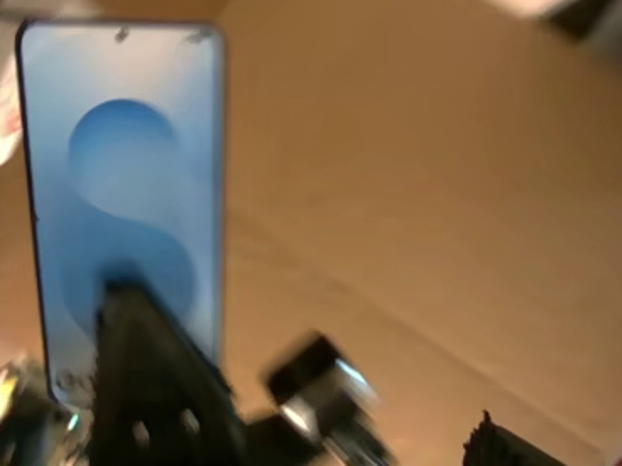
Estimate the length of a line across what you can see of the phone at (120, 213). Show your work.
True span ≈ 7.4 cm
Opposite edges: (32, 213), (220, 213)
Span in the image = 220 - 32 = 188 px
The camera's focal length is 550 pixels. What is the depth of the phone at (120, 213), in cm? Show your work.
Distance = focal length * true span / span in the image = 550 * 7.4 / 188 = 21.6 cm
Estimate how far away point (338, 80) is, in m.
0.744
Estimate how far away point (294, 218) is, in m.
0.789
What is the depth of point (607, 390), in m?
0.712
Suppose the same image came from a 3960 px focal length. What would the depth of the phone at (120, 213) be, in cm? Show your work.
Distance = focal length * true span / span in the image = 3960 * 7.4 / 188 = 155.9 cm
